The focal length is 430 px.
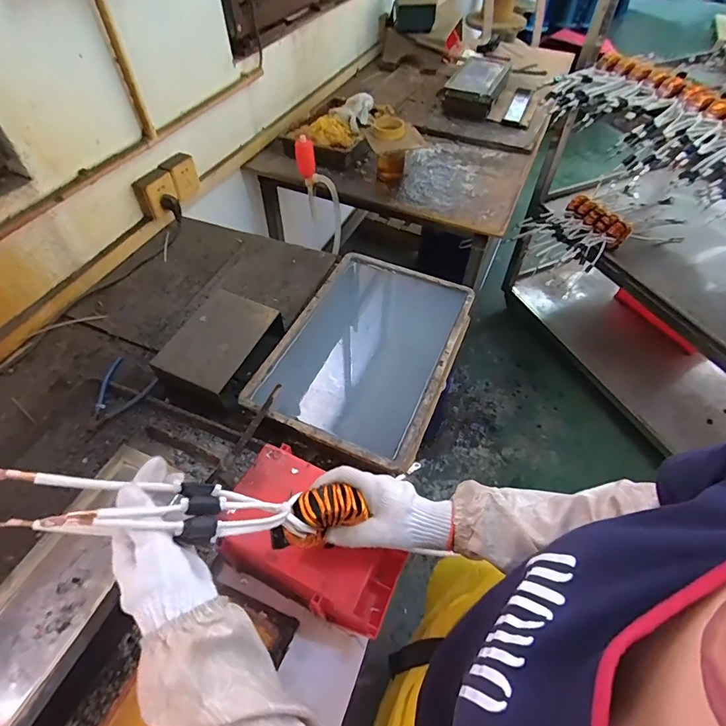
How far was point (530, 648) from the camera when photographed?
241mm

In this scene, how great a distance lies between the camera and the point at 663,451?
150.3 centimetres

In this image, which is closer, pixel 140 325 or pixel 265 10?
pixel 140 325

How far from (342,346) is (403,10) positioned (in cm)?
177.1

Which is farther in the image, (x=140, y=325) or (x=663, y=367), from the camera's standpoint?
(x=663, y=367)

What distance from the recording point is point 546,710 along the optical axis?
8.50 inches

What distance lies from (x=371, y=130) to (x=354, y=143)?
0.095 m

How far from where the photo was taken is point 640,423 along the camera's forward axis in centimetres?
157.2

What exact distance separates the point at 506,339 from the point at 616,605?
67.66 inches

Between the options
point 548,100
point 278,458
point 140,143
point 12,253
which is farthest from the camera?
point 548,100

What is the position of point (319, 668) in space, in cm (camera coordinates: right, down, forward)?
(-5.4, 38.0, 53.5)

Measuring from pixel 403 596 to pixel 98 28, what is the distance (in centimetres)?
152.7

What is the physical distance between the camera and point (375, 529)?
45.7cm

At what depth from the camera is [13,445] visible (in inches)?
27.92

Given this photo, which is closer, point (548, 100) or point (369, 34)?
point (548, 100)

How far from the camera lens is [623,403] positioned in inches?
63.59

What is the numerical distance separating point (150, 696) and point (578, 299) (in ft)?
6.366

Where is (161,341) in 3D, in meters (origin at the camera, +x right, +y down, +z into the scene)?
(-0.416, -0.044, 0.886)

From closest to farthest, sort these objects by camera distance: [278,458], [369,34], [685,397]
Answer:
1. [278,458]
2. [685,397]
3. [369,34]

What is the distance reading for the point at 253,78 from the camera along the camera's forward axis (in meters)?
1.244

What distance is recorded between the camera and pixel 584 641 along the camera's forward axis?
0.762ft

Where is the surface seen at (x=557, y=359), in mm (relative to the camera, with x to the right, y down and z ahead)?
(809, -15, 1788)

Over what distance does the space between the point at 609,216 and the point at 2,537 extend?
1.707 m
